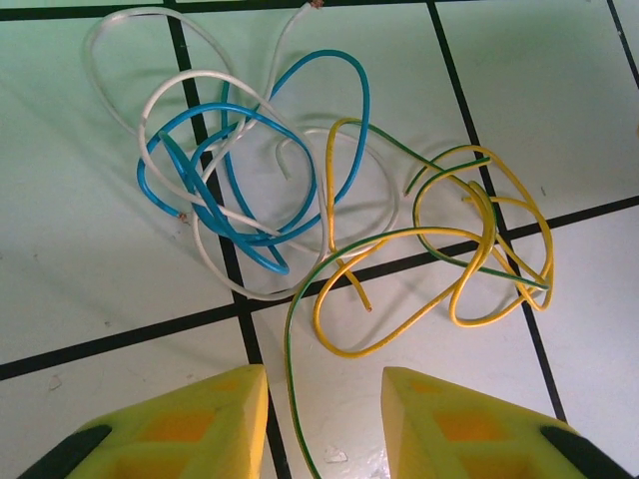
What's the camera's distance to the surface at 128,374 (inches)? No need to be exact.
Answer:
4
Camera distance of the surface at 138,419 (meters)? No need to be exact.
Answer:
0.07
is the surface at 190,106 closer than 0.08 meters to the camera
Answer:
No.
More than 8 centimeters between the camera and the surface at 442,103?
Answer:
Yes.
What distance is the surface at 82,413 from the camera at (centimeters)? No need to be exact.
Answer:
10
